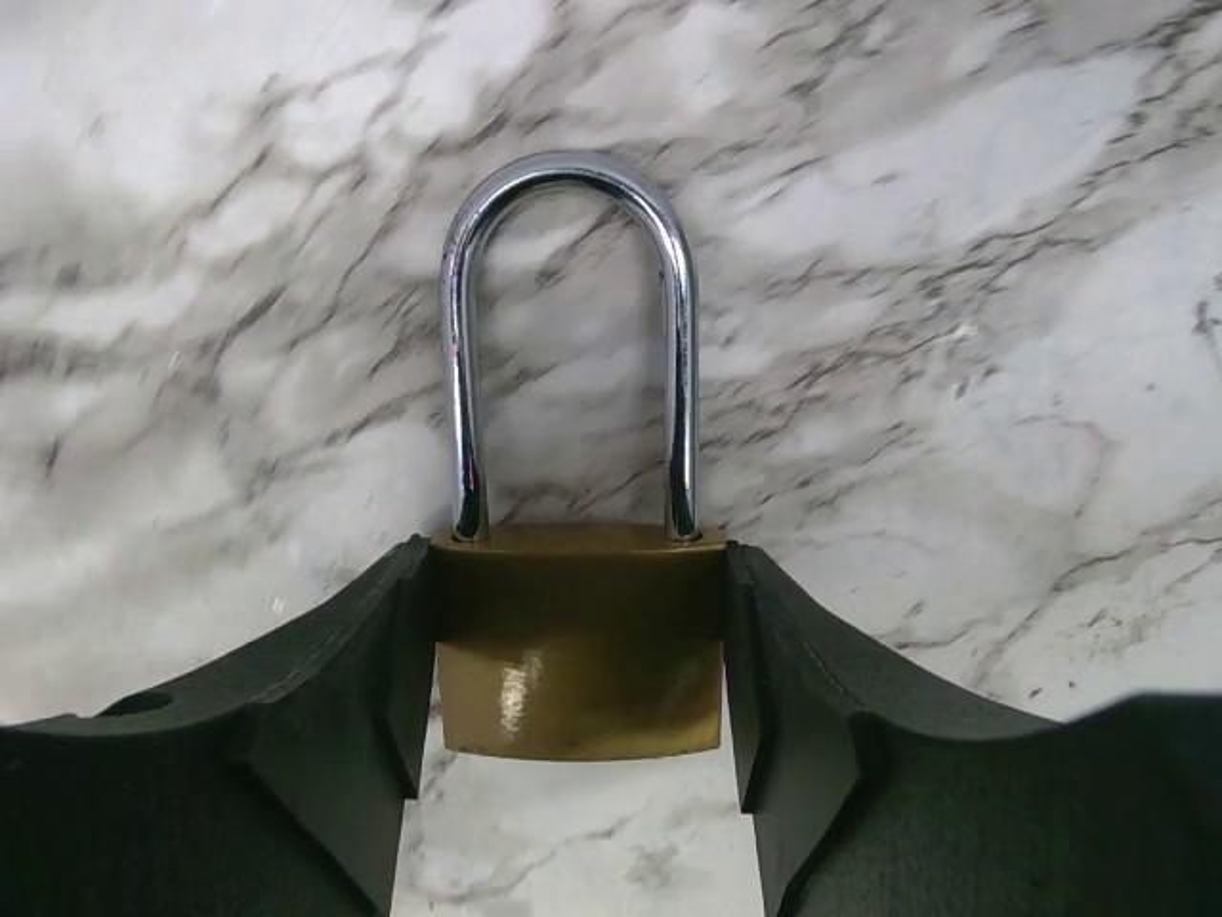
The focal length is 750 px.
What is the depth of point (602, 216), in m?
0.14
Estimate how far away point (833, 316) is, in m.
0.14
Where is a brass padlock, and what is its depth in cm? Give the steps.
Location: (579, 640)
Edge pixels: (578, 151), (578, 759)
Apparent size = 759 - 151 = 608 px
Real size ≈ 11.1 cm
Distance = focal length * real size / apparent size = 750 * 11.1 / 608 = 13.7 cm
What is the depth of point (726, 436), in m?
0.15
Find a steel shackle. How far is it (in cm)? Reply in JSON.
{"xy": [592, 170], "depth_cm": 13.1}
